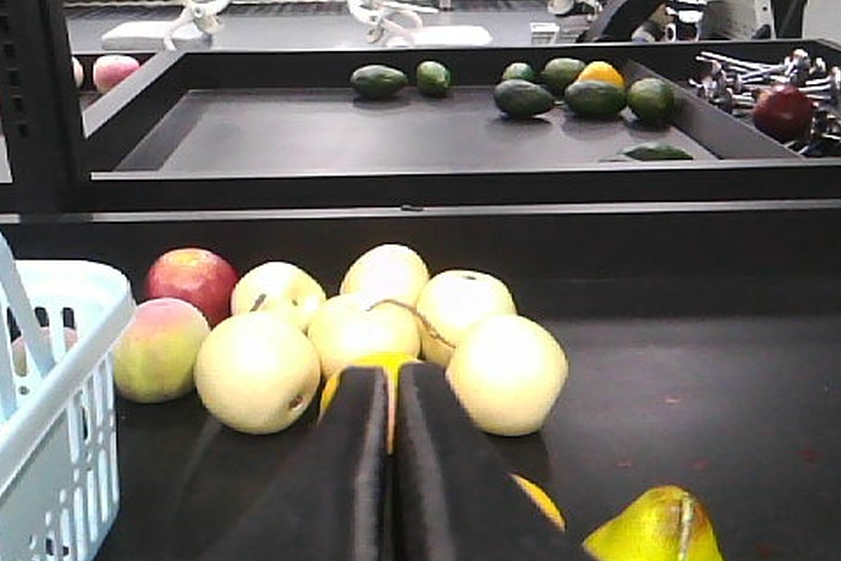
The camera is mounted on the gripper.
From the camera's perspective, if the gripper moves sideways to knock the pear aside, is the gripper side farthest from the pear its right or left? Answer in JSON.
=> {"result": "left"}
If the gripper visits the pear and then comes home, is the outward part of the trip rightward as seen from the wrist camera? Answer in JSON.
=> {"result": "yes"}
